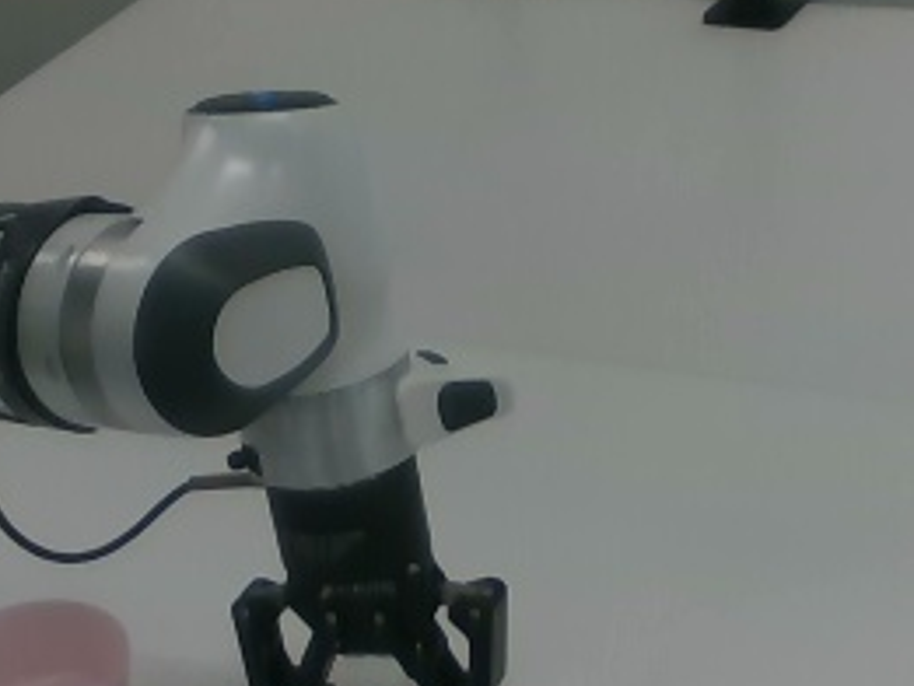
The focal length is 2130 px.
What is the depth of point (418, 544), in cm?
102.6
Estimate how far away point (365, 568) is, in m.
1.009
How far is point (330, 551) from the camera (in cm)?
100.6
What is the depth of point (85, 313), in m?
0.886
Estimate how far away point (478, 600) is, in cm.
102.2
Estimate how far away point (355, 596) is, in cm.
104.4
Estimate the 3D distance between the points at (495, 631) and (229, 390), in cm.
22.1
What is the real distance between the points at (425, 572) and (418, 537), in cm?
1.8
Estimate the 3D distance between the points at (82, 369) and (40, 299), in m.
0.037
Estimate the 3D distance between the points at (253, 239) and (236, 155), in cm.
4.3
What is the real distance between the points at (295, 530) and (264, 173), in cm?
18.1
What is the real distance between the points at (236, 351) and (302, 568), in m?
0.161
